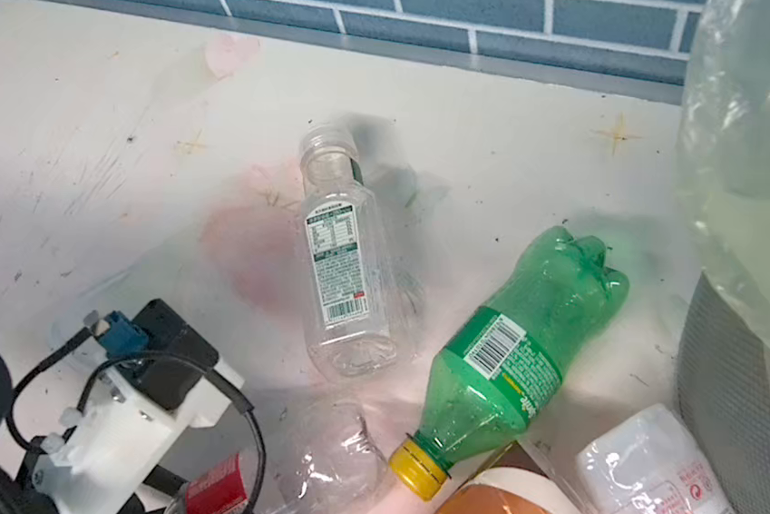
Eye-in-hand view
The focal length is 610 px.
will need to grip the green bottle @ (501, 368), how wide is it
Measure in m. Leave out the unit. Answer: 0.056
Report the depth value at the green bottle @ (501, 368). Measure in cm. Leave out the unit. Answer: 31.4
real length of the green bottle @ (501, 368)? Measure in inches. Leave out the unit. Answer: 6.4
